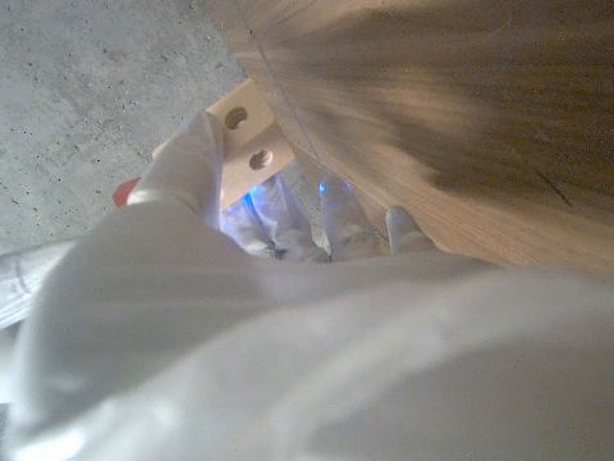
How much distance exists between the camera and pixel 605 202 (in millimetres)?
113

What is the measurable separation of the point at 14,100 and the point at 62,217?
204 mm

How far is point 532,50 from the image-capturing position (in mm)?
103

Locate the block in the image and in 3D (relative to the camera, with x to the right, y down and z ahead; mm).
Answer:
(247, 138), at (-29, -40, 136)

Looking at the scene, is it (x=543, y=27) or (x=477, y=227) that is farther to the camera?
(x=477, y=227)

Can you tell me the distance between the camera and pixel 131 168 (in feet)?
1.953

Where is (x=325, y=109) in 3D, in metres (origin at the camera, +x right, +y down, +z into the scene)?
(0.020, -0.123, 0.319)

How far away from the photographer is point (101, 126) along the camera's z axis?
1.798 feet

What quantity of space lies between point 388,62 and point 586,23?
0.338 ft

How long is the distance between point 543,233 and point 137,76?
64.9 centimetres

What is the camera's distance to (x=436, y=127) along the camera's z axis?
0.571ft

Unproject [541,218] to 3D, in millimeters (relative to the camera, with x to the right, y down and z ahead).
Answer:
(117, -5, 145)

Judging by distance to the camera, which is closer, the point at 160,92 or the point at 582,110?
the point at 582,110

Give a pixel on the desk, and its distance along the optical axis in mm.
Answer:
[513, 115], 125 mm

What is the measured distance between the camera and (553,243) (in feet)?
0.490

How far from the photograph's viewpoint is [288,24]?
270mm

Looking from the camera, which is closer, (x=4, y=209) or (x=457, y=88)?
(x=457, y=88)

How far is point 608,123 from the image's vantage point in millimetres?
97

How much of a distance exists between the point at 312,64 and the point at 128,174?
0.500 metres
